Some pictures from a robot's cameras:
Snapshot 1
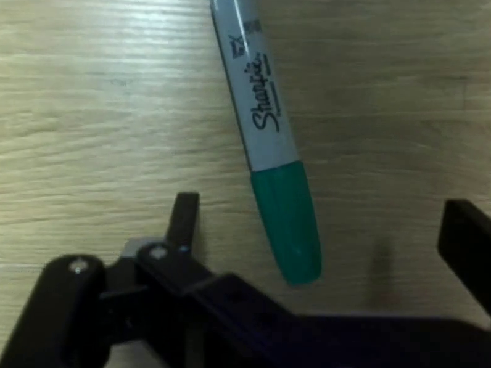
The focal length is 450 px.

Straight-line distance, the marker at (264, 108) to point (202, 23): 0.048 m.
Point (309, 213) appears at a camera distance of 0.194 m.
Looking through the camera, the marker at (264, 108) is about 0.185 m away.
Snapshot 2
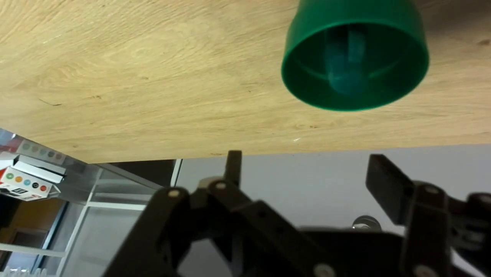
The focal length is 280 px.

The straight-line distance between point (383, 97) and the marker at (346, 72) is 0.027 m.
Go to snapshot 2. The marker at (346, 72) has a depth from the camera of 0.166 m.
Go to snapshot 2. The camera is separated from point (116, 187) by 1.413 m.
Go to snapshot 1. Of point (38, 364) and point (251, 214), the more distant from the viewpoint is point (251, 214).
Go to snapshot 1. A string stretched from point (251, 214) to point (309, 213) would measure 0.026 m.
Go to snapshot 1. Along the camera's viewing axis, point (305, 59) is 0.201 m out.
